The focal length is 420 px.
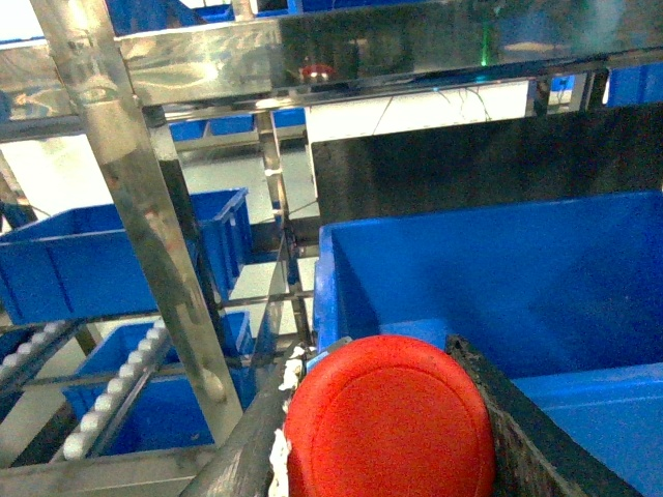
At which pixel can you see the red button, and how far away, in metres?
[388, 425], 0.068 metres

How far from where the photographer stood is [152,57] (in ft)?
0.73

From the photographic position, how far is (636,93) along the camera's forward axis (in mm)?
891

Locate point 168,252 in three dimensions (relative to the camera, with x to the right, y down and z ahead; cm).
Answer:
(-11.5, -0.6, 28.0)

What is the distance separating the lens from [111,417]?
534 mm

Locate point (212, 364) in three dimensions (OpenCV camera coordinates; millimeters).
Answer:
(-103, 84, 341)

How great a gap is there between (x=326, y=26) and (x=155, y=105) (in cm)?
10.7

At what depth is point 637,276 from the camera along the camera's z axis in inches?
23.10

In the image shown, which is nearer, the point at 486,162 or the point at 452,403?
the point at 452,403

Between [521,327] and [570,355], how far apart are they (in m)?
0.07

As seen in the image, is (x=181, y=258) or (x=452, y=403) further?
(x=181, y=258)

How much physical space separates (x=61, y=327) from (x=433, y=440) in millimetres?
888

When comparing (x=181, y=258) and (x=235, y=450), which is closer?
(x=235, y=450)

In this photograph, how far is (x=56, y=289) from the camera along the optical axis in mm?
740

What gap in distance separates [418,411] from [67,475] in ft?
1.70

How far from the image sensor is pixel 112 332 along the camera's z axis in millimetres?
1069

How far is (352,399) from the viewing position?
0.07 m

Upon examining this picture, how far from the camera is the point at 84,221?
94.7 centimetres
